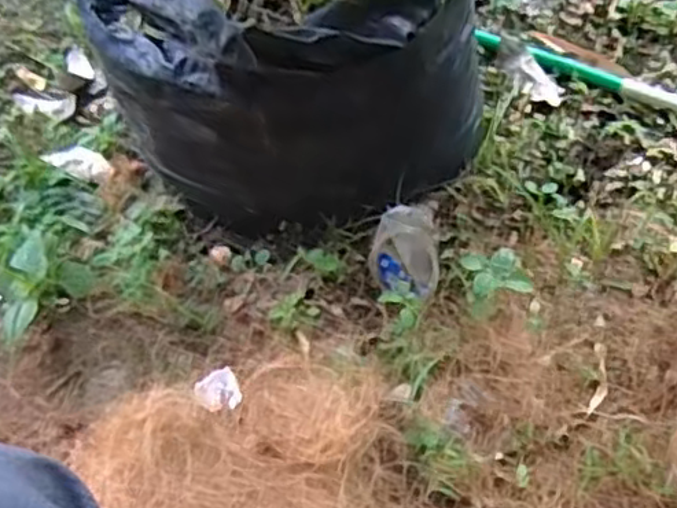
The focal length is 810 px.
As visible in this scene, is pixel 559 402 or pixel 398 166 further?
pixel 398 166

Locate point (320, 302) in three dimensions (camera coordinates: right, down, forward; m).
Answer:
(-0.017, 0.050, 0.812)

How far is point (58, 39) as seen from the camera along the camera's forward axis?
1.127m

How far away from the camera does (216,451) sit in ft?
2.105

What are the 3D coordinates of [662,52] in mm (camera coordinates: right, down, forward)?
(424, -261, 1052)

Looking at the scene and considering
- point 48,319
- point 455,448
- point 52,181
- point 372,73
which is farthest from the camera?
point 52,181

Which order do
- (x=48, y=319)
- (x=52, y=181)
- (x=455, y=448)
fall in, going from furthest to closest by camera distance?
1. (x=52, y=181)
2. (x=48, y=319)
3. (x=455, y=448)

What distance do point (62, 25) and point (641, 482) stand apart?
37.42 inches

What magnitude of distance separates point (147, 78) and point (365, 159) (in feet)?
0.696

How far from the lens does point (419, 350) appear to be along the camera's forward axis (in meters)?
0.734

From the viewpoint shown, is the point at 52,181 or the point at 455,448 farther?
the point at 52,181

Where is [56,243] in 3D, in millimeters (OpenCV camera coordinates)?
(-299, -9, 889)

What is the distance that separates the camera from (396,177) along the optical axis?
0.833 m

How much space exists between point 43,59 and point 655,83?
0.779 m

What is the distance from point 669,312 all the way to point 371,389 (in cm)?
32.3

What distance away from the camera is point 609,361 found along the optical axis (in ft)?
2.416

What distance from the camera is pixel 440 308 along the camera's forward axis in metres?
0.792

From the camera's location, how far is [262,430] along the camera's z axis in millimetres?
663

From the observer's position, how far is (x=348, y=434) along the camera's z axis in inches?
24.01

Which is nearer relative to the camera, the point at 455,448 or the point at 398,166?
the point at 455,448

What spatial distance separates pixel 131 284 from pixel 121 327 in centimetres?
4.7

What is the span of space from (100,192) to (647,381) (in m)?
0.609

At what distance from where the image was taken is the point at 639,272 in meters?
0.802
